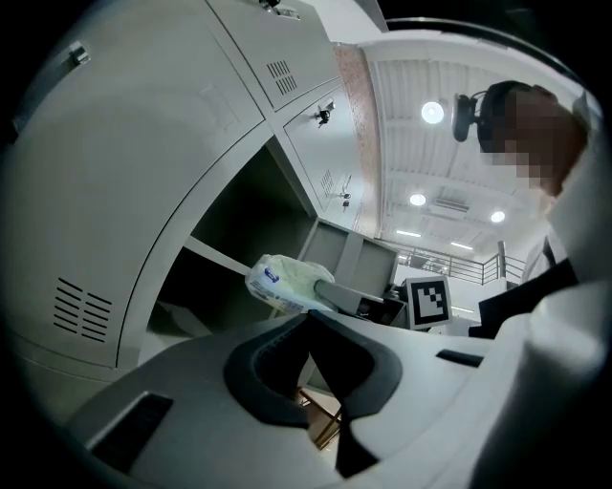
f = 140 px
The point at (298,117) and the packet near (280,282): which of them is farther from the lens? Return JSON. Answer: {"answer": "point at (298,117)"}
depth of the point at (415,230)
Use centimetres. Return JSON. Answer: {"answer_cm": 504}
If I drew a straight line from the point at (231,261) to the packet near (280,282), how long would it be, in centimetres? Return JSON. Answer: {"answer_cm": 12}
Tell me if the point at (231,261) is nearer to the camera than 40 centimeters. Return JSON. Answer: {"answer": true}
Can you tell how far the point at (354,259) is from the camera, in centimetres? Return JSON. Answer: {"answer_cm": 37}
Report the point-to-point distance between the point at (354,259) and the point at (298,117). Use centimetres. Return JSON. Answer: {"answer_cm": 36}
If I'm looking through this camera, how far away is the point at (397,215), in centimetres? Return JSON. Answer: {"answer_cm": 496}
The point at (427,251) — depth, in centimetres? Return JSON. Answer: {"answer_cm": 449}
